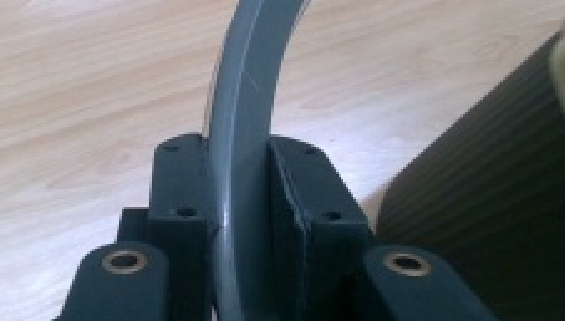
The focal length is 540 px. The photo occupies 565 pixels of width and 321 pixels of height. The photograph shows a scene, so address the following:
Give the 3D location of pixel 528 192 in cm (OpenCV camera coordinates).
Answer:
(12.4, 1.7, 29.5)

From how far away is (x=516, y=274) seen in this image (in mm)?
312

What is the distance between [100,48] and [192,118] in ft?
0.317

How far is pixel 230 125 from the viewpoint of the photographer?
0.100 meters

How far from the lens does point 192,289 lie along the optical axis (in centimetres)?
8.2

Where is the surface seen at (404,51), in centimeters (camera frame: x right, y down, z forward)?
(11.0, -10.1, 53.2)

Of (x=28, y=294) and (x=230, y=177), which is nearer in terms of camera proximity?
(x=230, y=177)

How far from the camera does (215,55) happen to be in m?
0.466

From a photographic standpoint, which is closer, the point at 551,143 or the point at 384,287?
the point at 384,287

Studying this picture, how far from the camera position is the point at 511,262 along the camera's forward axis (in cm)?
31.3

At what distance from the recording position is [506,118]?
1.050 feet

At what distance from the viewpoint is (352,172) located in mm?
461

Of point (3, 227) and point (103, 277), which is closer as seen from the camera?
point (103, 277)

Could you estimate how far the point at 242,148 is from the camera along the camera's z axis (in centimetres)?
10.0

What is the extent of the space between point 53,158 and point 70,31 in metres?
0.115

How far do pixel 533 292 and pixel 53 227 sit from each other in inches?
11.97

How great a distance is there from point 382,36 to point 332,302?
47.6cm
